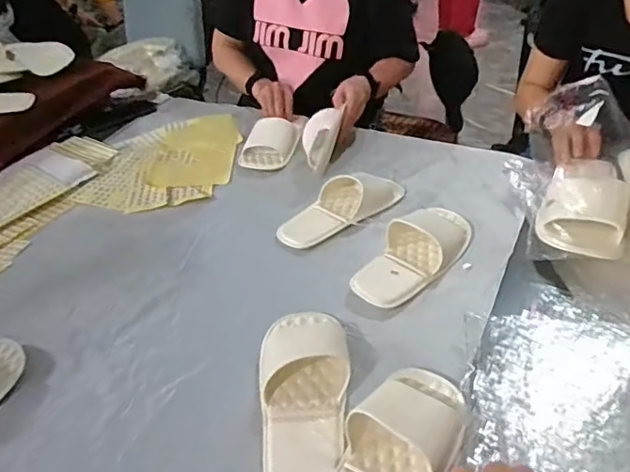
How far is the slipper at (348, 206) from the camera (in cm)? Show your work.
Edges: (276, 238), (390, 179)
True size across the view ~ 20.6 cm
Size in the image = sqrt((390 - 276)**2 + (238 - 179)**2) = 128 px
Focal length ~ 540 px
Depth = focal length * true size / size in the image = 540 * 20.6 / 128 = 86.9 cm
